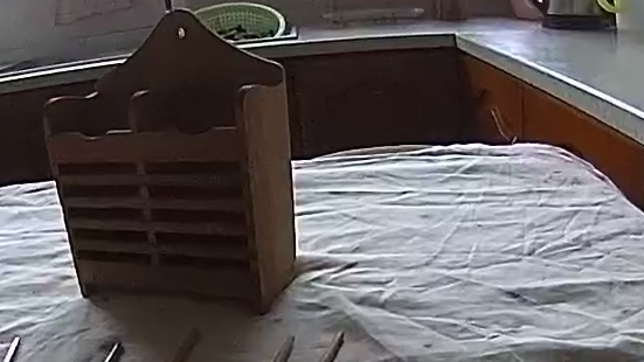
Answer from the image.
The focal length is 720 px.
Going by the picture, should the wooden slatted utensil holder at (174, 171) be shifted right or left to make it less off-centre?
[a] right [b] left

a

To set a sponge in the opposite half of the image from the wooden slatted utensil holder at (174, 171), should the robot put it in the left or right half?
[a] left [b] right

b

